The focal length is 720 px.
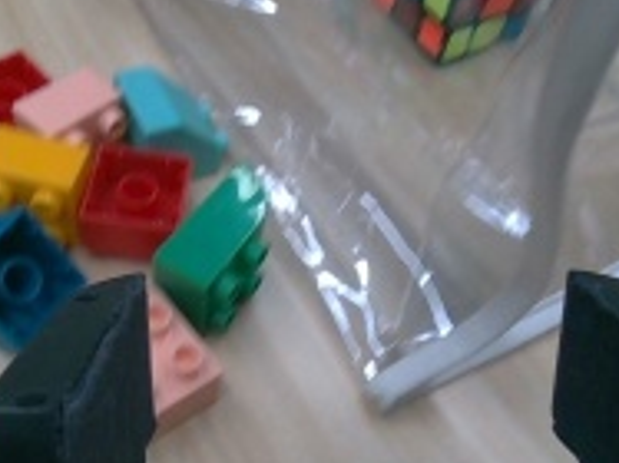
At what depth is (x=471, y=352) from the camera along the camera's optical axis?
0.717 ft

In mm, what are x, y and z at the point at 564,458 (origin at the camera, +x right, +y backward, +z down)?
(81, -228, 73)

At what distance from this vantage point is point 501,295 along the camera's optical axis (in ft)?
0.672

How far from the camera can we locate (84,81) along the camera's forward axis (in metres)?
0.247

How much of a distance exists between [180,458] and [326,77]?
0.583 feet

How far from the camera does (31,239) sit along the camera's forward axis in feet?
0.713

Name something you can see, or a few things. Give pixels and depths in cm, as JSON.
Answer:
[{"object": "green brick", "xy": [213, 252], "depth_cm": 21.4}, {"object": "pink brick", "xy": [183, 372], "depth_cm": 20.0}]

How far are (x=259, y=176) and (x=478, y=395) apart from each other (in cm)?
11.3

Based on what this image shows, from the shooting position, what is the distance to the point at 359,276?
0.257 meters

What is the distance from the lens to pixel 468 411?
0.232 m

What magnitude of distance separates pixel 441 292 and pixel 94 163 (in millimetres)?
128

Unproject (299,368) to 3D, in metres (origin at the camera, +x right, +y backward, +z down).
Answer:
(-0.003, -0.231, 0.045)

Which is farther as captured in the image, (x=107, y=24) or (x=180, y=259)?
(x=107, y=24)

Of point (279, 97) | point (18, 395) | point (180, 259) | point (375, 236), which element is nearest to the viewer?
point (18, 395)

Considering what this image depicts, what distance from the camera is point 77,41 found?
0.306 m

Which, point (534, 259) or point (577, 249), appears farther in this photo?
point (577, 249)

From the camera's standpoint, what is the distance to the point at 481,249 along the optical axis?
27.4 cm

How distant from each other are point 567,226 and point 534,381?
0.075 m
